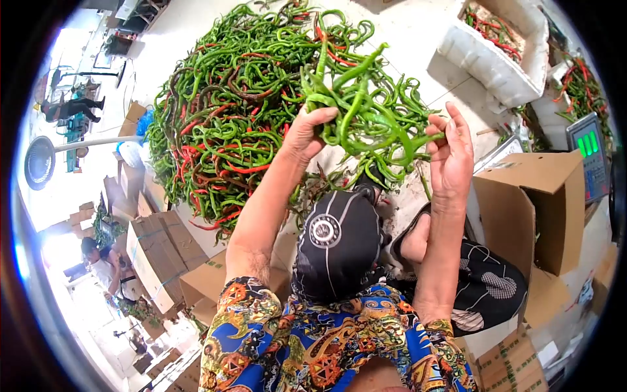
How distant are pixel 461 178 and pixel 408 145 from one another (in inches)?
3.59

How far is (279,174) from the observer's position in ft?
1.116

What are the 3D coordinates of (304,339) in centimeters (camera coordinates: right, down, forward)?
(-2.0, 18.9, 21.9)

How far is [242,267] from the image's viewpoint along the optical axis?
0.290 metres

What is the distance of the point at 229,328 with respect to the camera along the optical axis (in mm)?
186

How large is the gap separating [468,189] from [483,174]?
292mm

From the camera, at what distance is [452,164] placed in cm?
23.1

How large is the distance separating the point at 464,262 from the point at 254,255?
0.427 meters

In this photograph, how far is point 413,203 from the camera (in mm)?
617

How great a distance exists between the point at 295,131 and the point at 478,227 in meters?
0.584

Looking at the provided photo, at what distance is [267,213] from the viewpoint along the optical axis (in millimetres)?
339

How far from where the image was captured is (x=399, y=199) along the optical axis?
0.622 metres

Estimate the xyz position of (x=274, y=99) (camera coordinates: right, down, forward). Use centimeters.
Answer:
(-13.6, -30.1, 55.0)

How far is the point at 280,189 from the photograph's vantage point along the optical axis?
344mm

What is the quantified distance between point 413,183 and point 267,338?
0.595 m

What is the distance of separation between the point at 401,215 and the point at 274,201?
46.0 cm

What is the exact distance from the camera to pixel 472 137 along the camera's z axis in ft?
1.653

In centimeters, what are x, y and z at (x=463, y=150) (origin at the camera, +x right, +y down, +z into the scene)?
(20.4, -6.8, 22.4)
